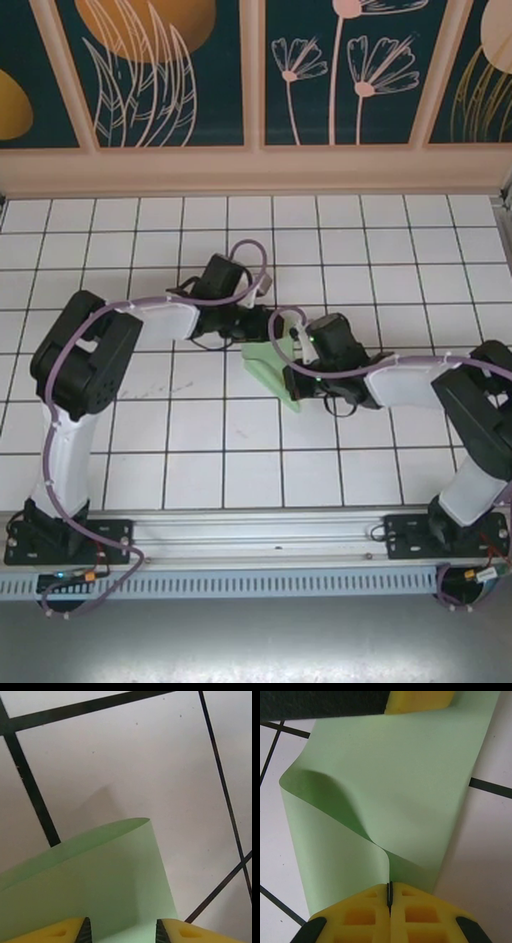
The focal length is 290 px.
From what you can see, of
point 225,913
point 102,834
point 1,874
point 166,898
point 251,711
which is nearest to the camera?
point 1,874

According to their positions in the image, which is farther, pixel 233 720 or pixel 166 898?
pixel 233 720

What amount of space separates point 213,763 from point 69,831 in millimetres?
89

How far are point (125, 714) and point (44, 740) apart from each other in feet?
0.119

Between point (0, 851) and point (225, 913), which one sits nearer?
point (0, 851)

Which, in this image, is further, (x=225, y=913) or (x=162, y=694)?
(x=225, y=913)

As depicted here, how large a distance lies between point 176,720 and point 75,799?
64mm

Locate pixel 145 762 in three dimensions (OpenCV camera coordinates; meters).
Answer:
(0.008, -0.022, 0.118)

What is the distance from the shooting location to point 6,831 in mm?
82

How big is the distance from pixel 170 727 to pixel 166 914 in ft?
0.264

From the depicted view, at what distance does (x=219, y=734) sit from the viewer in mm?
154

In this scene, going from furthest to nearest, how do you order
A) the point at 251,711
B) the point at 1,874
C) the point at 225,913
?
the point at 251,711 > the point at 225,913 > the point at 1,874

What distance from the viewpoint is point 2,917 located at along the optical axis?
79 mm

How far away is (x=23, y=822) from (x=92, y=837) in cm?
2.4

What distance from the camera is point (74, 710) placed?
0.098 metres

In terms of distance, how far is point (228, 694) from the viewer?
0.160 m

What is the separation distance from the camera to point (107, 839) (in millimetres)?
104

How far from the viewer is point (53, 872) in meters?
0.089

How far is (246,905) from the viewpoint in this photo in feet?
0.552

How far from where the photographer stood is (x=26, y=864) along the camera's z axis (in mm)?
85

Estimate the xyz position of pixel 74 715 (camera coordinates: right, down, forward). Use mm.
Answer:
(-17, -34, 98)

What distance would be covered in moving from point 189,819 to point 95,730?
0.198 feet

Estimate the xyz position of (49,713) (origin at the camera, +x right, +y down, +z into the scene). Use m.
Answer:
(-0.024, -0.032, 0.092)
